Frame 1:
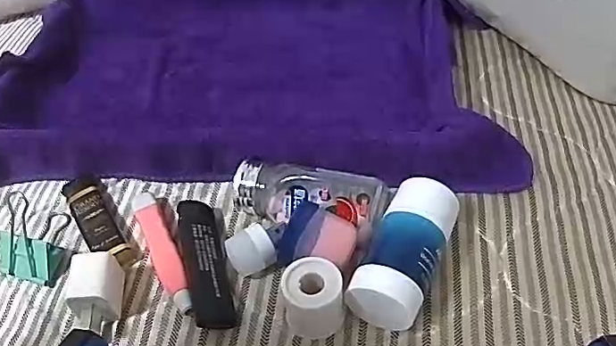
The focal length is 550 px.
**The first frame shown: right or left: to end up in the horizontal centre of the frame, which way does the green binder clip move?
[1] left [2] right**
2

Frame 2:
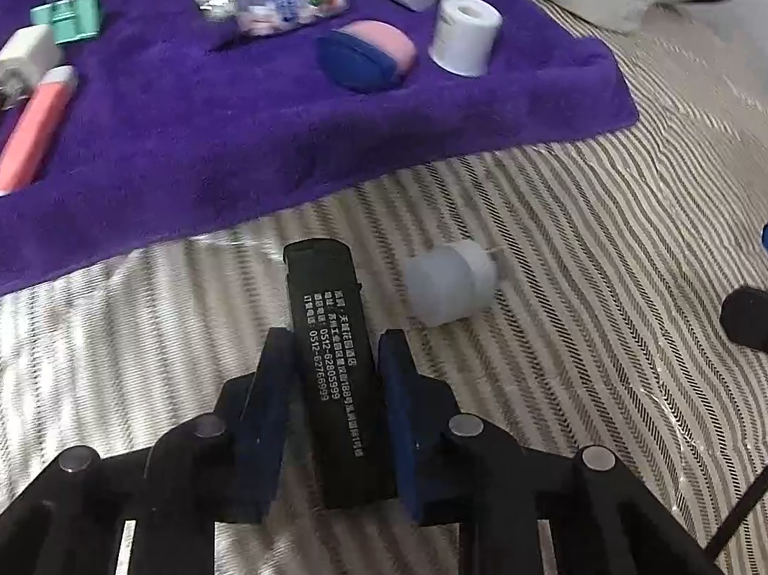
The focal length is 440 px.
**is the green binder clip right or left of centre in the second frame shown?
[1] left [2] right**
1

